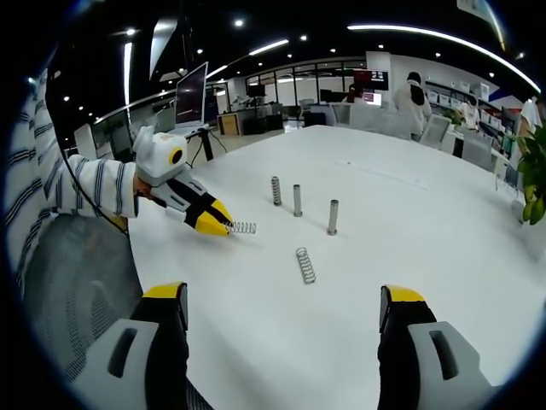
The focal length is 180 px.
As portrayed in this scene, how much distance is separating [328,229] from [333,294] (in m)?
0.11

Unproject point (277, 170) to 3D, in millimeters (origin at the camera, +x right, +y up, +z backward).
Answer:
(-8, 109, -508)

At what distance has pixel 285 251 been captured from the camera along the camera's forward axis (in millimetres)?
258

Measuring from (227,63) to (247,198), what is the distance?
609.2 centimetres

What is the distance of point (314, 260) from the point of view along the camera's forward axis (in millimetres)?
238

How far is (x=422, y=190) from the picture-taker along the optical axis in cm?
35.5

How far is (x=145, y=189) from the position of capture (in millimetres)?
219

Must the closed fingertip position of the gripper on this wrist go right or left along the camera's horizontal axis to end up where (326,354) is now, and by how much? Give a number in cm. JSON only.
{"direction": "right", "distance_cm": 4.2}

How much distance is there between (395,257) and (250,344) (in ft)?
0.73

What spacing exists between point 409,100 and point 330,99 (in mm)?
3654

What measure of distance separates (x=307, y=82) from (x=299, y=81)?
262 mm

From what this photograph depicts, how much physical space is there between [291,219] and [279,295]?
5.74 inches

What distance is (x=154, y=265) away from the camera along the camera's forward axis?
9.62 inches

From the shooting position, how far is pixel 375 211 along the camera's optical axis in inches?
12.27

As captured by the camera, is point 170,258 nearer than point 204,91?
Yes

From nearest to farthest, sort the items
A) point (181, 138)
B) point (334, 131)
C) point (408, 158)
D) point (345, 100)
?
point (181, 138) → point (408, 158) → point (334, 131) → point (345, 100)

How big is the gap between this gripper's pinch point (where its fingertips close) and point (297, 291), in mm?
86

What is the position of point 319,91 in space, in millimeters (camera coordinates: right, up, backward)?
(1247, 3734, -4815)

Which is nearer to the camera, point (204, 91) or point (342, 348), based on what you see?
point (342, 348)

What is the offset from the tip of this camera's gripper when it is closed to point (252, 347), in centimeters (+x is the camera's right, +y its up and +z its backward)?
(-3.3, -8.2, -2.0)

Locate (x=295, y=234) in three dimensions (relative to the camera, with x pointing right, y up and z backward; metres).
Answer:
(0.024, -0.041, -0.286)

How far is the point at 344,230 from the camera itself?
0.28 m

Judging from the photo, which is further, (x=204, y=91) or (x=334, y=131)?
(x=334, y=131)

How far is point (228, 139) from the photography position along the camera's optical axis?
4580 millimetres

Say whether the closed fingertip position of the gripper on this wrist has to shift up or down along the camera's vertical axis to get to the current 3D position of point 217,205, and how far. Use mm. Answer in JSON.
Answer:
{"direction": "up", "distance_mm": 67}

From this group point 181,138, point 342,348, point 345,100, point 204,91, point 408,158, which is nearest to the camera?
point 342,348

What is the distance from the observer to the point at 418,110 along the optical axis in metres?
1.53
